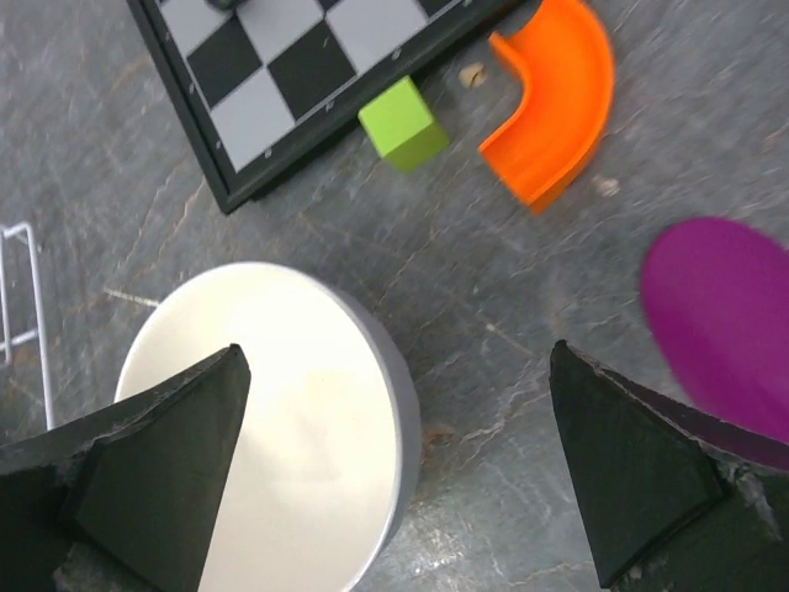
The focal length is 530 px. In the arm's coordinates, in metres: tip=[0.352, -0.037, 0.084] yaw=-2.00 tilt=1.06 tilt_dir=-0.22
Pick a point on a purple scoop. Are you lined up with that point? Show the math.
Purple scoop: pixel (784, 363)
Where the gripper would land if lowered straight down: (463, 362)
Offset right in the picture: about 0.104 m
Offset up in the picture: about -0.002 m
Picture right, in the arm's axes = (cos(yaw), sin(yaw)) = (cos(-2.00), sin(-2.00)) = (-0.416, -0.909)
Picture up, in the arm's axes = (-sin(yaw), cos(yaw)) = (0.909, -0.416)
Move = offset right * picture right + offset up * picture up = 0.104 * (-0.416, -0.909) + (-0.002) * (0.909, -0.416) = (-0.045, -0.094) m
New position = tip + move = (0.352, -0.037) + (-0.045, -0.094) = (0.307, -0.131) m
Distance to move = sqrt((-0.045)^2 + (-0.094)^2) = 0.104 m
Lined up (within 0.02 m)? 0.104 >= 0.02, so no
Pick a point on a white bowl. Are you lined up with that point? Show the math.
White bowl: pixel (323, 471)
Where the gripper would land if lowered straight down: (463, 362)
Offset right in the picture: about -0.058 m
Offset up in the picture: about -0.045 m
Picture right, in the arm's axes = (cos(yaw), sin(yaw)) = (cos(-2.00), sin(-2.00)) = (-0.416, -0.909)
Picture up, in the arm's axes = (-sin(yaw), cos(yaw)) = (0.909, -0.416)
Move = offset right * picture right + offset up * picture up = -0.058 * (-0.416, -0.909) + (-0.045) * (0.909, -0.416) = (-0.017, 0.071) m
New position = tip + move = (0.352, -0.037) + (-0.017, 0.071) = (0.335, 0.034) m
Distance to move = sqrt((-0.017)^2 + 0.071^2) = 0.073 m
Lined up (within 0.02 m)? 0.073 >= 0.02, so no
